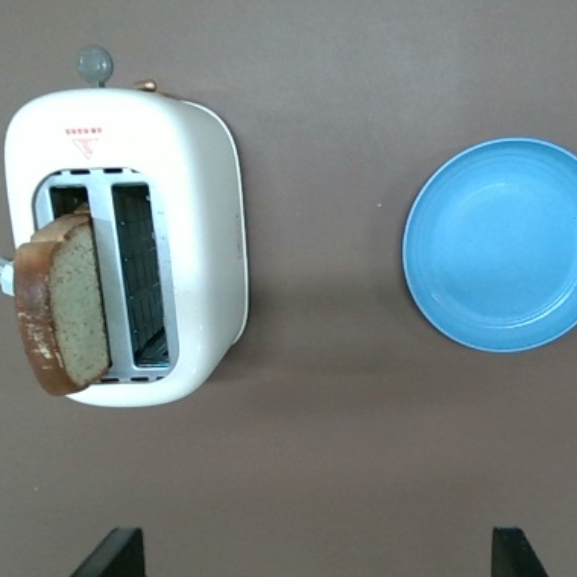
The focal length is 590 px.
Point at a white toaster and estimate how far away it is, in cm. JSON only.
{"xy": [193, 220], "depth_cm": 40.3}
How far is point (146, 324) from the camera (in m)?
0.44
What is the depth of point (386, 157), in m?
0.54
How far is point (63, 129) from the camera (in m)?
0.38
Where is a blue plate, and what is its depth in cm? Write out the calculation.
Location: (510, 243)
Edge pixels: (509, 138), (509, 351)
Size in the image = 351 − 138 = 213 px
Real size ≈ 19.8 cm
Depth = focal length × real size ÷ size in the image = 590 × 19.8 ÷ 213 = 54.8 cm
